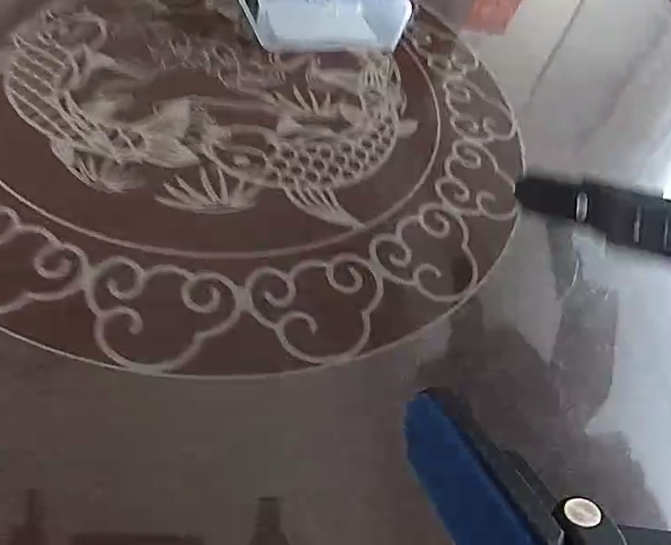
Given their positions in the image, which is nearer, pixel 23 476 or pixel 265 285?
pixel 23 476

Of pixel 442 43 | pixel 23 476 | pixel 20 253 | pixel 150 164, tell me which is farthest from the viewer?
pixel 442 43

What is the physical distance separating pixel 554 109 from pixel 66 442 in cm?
34.8

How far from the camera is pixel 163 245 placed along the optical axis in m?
0.215

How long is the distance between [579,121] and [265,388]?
0.292 m

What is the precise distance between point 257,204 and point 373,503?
0.432 feet

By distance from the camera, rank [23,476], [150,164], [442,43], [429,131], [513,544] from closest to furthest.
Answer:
[513,544] < [23,476] < [150,164] < [429,131] < [442,43]

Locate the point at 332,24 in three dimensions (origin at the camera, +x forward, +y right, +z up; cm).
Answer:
(28.5, 0.4, 13.3)

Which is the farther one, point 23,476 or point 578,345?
point 578,345

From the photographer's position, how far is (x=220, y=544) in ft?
0.547

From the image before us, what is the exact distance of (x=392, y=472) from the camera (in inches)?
7.78

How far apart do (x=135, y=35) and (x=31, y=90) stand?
0.070 m

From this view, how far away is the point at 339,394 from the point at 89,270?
107 millimetres

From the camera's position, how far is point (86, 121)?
23.4cm

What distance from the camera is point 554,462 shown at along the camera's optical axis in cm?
22.0

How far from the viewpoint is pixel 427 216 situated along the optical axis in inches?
10.40

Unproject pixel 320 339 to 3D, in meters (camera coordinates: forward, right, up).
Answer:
(0.215, -0.005, -0.026)

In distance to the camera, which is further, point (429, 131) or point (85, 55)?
point (429, 131)

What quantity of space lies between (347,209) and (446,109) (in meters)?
0.109

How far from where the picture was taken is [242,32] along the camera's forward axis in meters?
0.298

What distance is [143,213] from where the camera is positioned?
8.61 inches

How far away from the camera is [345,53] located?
31.3 centimetres

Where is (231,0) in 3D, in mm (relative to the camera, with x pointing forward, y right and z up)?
(313, -57, 168)
